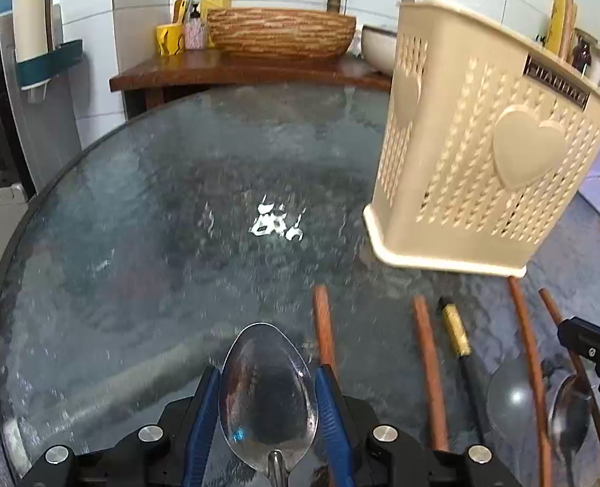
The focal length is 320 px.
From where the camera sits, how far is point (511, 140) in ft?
0.448

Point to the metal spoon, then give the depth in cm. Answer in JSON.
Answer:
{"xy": [268, 405], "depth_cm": 10.1}

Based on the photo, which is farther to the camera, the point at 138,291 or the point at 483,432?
the point at 138,291

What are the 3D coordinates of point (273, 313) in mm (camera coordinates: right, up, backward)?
(-14, -36, -166)

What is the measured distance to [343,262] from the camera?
20.1 cm

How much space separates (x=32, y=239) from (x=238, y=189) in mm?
174

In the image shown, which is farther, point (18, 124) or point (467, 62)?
point (18, 124)

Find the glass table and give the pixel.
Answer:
(145, 230)

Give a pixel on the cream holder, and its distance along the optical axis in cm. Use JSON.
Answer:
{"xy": [481, 146], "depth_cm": 14.3}

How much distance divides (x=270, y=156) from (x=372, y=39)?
59.0 centimetres

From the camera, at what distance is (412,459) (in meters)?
0.063

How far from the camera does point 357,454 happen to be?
0.223ft

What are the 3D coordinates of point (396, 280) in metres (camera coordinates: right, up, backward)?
(0.060, -0.022, -0.194)

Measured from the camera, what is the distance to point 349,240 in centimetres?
21.8

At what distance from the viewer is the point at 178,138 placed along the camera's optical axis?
326 mm

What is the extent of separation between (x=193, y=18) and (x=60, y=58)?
463 mm

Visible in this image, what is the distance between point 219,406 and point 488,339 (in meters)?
0.160

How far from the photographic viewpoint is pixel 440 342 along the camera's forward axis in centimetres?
16.3

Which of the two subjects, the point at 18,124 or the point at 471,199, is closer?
the point at 471,199

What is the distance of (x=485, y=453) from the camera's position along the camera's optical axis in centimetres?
6.1
